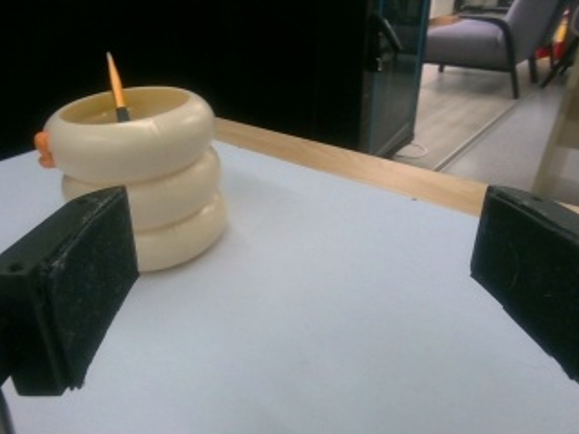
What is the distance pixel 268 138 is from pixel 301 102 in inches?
37.00

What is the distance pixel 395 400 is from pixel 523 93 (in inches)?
136.20

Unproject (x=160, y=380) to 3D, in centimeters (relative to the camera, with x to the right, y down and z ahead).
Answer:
(-6.2, 7.9, 18.7)

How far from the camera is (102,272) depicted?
0.08 metres

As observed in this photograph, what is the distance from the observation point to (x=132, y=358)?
19.8 cm

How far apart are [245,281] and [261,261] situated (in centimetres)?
2.1

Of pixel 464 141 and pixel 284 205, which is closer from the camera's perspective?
pixel 284 205

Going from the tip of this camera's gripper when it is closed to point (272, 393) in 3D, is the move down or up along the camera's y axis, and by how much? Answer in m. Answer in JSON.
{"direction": "down", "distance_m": 0.074}

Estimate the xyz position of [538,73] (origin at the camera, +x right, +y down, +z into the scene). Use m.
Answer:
(2.056, -1.191, 3.300)

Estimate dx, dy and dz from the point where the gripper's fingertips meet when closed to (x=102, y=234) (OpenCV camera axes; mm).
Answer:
(-45, -3, -30)

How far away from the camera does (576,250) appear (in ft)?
0.23

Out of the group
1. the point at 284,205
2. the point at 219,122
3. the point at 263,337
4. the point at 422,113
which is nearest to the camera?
the point at 263,337

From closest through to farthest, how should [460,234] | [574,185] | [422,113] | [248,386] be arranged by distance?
[248,386]
[460,234]
[574,185]
[422,113]

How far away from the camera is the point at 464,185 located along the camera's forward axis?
38.0 cm

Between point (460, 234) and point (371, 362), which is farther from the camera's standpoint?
point (460, 234)

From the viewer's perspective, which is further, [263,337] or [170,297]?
[170,297]

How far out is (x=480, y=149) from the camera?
2139 mm

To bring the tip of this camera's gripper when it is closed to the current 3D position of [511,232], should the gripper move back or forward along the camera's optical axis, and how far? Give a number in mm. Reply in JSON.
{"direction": "back", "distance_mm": 26}

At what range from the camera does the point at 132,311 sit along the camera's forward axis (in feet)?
0.74

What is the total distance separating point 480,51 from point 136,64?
2720 mm

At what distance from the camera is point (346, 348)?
0.655ft

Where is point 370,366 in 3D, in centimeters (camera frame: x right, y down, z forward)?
(3.8, 7.2, 19.0)

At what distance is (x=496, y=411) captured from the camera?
16.9 cm

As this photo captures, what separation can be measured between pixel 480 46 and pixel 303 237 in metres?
3.23

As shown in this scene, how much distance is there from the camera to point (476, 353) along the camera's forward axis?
19.4cm

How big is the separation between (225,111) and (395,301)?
4.279ft

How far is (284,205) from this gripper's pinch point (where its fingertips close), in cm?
21.2
